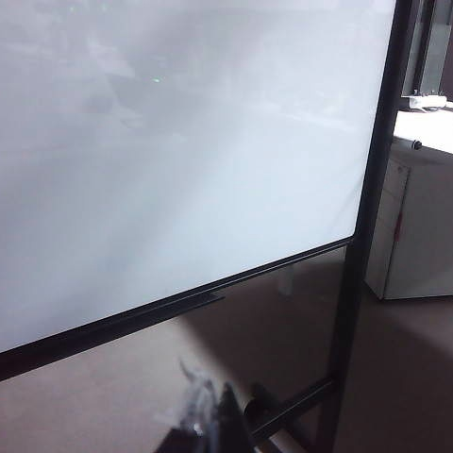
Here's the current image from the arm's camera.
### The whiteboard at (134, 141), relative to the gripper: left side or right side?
left

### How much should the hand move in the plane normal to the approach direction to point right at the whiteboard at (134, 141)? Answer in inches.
4.7 left, 2.2 down

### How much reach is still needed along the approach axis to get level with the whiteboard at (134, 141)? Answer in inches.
14.3

